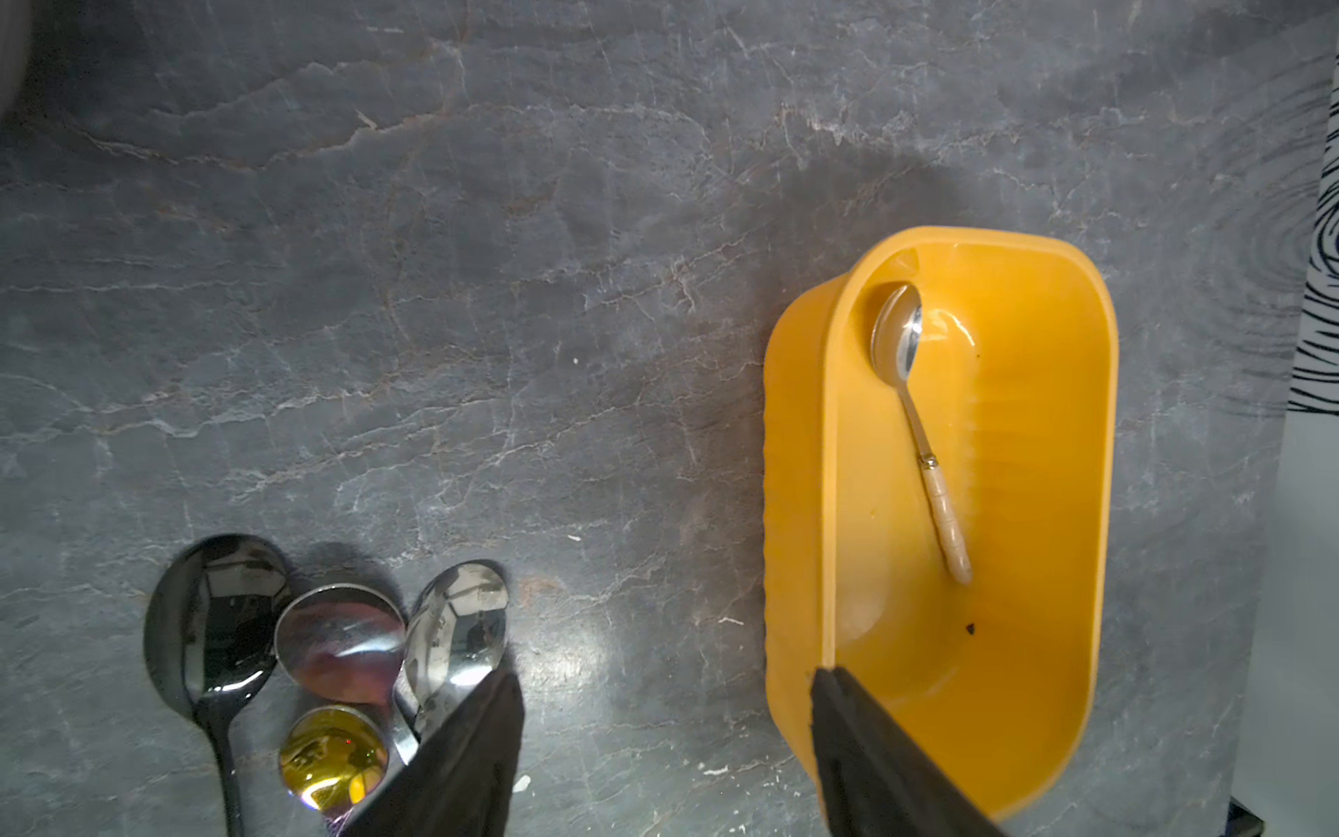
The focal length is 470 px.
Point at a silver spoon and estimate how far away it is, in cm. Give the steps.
Position in the image: (457, 626)
Endpoints: (407, 645), (502, 656)
Span in the image = √((502 − 407)² + (656 − 645)²) = 96 px
Actual span ≈ 3.7 cm
Distance from the camera = focal length × actual span / span in the image = 470 × 3.7 / 96 = 18.1 cm
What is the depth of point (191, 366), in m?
0.16
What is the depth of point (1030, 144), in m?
0.28
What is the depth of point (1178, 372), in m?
0.35
